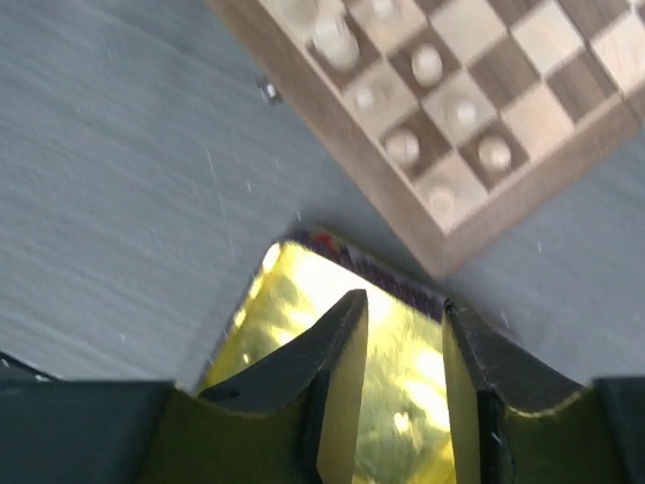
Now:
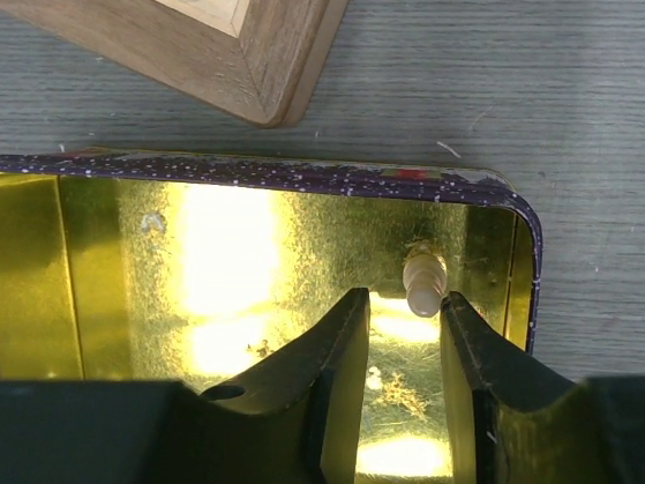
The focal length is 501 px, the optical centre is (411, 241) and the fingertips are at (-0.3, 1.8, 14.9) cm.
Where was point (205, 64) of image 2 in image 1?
[423, 237]
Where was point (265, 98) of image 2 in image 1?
[442, 266]
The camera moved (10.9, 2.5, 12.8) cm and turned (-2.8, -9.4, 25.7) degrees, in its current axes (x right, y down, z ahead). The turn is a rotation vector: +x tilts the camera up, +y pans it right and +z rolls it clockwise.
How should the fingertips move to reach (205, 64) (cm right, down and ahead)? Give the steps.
Match in image 1: (423, 237)
Lens distortion: small
With the camera's turn undone = (423, 237) rotated by (2.8, 9.4, -25.7) degrees = (495, 190)
Shift in x = 495 - 205 = 290 px
Pixels from centre = 495 - 411 = 84 px
Depth = (focal length * move right - pixels from centre * move ahead) / shift = (501 * 10.9 - 84 * 12.8) / 290 = (5460.9 - 1075.2) / 290 = 4385.7 / 290 = 15.1 cm
Right of the camera = (x - centre x) * depth / focal length = (205 - 411) * 15.1 / 501 = -6.2 cm
Down from the camera = (y - centre y) * depth / focal length = (64 - 241) * 15.1 / 501 = -5.3 cm
Offset = (right, down, depth) - fingertips = (-6.2, -5.3, 15.1) - (-0.3, 1.8, 14.9) = (-5.9, -7.1, 0.2) cm
Between the fingers? no
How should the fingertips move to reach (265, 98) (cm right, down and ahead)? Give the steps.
Match in image 1: (442, 266)
Lens distortion: small
With the camera's turn undone = (442, 266) rotated by (2.8, 9.4, -25.7) degrees = (526, 208)
Shift in x = 526 - 265 = 261 px
Pixels from centre = 526 - 411 = 115 px
Depth = (focal length * move right - pixels from centre * move ahead) / shift = (501 * 10.9 - 115 * 12.8) / 261 = (5460.9 - 1472) / 261 = 3988.9 / 261 = 15.3 cm
Right of the camera = (x - centre x) * depth / focal length = (265 - 411) * 15.3 / 501 = -4.5 cm
Down from the camera = (y - centre y) * depth / focal length = (98 - 241) * 15.3 / 501 = -4.4 cm
Offset = (right, down, depth) - fingertips = (-4.5, -4.4, 15.3) - (-0.3, 1.8, 14.9) = (-4.2, -6.2, 0.4) cm
Between the fingers? no
